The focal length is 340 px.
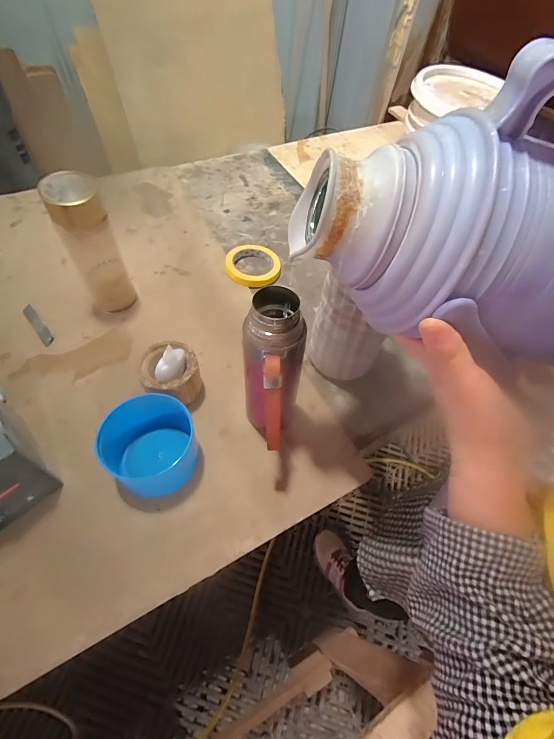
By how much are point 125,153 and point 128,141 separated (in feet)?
0.165

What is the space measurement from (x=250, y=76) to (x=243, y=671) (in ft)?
7.564

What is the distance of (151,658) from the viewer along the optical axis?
92.6 cm

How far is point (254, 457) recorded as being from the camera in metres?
0.450

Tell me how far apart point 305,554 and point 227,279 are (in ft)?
2.823

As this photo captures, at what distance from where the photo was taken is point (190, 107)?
63.54 inches

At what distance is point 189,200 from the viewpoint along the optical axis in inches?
29.91

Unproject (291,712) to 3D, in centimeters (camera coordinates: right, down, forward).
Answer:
(3.8, 87.7, 86.9)

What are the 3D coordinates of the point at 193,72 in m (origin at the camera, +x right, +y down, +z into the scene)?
(-0.372, -1.322, 1.512)

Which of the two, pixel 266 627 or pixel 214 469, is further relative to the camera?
pixel 266 627

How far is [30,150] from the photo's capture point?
1.394 metres

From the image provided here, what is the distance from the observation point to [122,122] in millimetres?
1507

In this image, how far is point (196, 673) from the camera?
0.910 metres

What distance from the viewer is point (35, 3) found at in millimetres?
1438

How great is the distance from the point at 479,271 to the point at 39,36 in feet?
7.554

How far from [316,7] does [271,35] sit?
24.3cm

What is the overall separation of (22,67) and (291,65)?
1.138 metres

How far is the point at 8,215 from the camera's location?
0.678 meters

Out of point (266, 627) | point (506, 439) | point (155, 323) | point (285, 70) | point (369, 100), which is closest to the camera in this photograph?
point (506, 439)

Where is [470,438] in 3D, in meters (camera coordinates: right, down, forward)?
(0.128, 0.046, 0.224)

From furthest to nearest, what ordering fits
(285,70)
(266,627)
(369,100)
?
(369,100), (285,70), (266,627)

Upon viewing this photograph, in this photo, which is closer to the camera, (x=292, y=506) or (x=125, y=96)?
(x=292, y=506)
